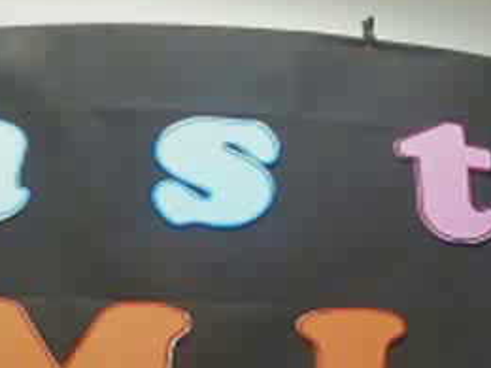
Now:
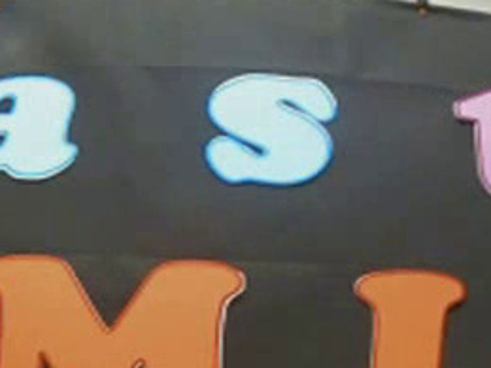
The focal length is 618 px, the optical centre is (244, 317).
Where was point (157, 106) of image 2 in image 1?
[106, 149]
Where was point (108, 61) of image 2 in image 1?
[60, 103]
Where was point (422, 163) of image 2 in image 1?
[364, 201]
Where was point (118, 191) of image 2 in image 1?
[68, 234]
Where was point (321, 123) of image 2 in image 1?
[264, 165]
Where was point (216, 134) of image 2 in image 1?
[162, 178]
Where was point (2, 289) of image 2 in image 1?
out of view
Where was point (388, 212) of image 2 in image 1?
[329, 251]
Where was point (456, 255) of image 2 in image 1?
[396, 292]
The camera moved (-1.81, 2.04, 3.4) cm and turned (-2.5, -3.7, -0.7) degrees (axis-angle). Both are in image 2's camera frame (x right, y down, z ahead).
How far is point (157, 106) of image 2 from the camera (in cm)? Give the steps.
In image 1: (106, 149)
Lens distortion: too large to triangulate
Depth by eye: about 79.7 cm
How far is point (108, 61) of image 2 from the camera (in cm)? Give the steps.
In image 1: (60, 103)
Lens distortion: too large to triangulate
Depth by eye: about 79.5 cm
